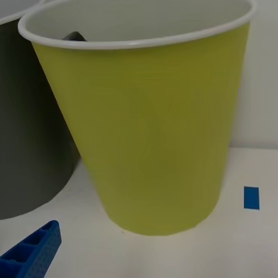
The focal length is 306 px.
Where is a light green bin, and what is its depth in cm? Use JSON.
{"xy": [156, 122], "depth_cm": 24.1}
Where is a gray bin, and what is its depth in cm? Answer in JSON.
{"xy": [24, 122], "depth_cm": 32.5}
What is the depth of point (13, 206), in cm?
36.9
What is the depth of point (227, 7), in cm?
30.8
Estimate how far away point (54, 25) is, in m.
0.302
